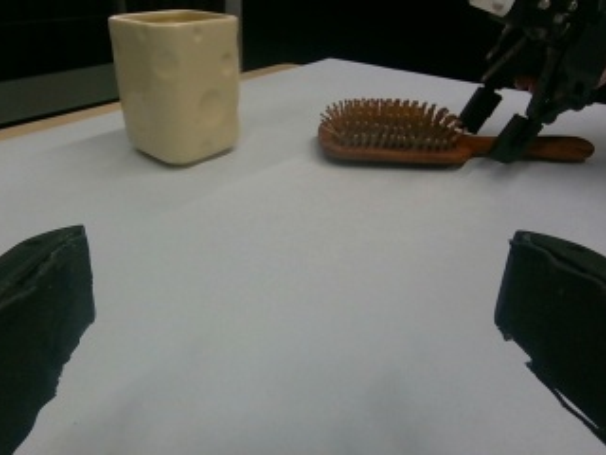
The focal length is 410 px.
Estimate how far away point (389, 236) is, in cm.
26.6
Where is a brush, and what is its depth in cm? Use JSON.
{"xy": [394, 129], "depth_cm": 34.4}
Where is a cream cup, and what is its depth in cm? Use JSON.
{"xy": [177, 86], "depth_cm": 30.7}
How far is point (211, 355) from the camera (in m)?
0.186
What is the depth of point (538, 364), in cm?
8.1
